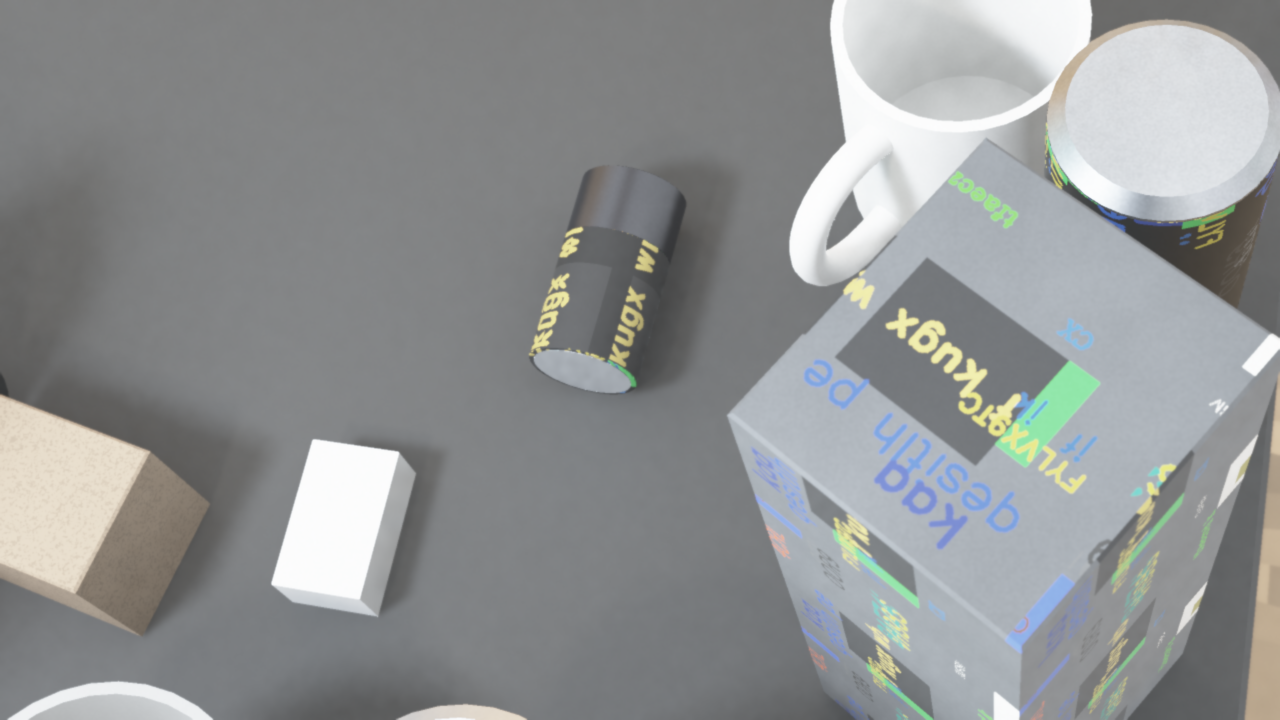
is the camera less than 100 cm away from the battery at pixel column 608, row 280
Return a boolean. true
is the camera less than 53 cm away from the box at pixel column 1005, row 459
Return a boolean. true
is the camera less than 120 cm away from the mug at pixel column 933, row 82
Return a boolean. true
